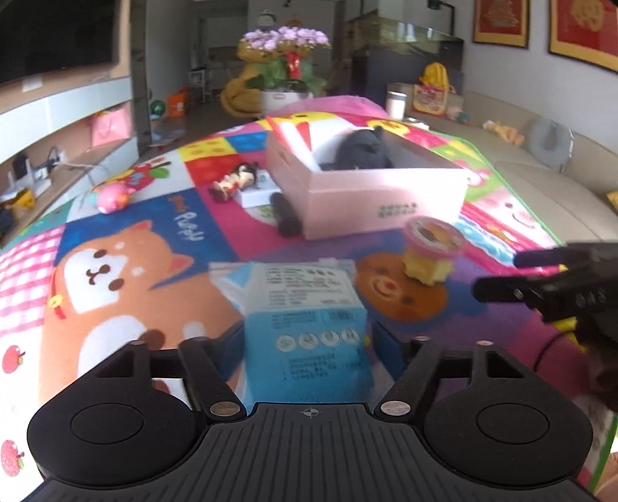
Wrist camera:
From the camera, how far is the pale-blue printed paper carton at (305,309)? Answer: ~13.3 centimetres
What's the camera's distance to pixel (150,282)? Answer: ~22.0 centimetres
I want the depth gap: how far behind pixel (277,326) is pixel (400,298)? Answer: ~9.6 centimetres
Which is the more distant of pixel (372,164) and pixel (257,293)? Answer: pixel (372,164)
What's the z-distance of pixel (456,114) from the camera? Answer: ~165.5 centimetres
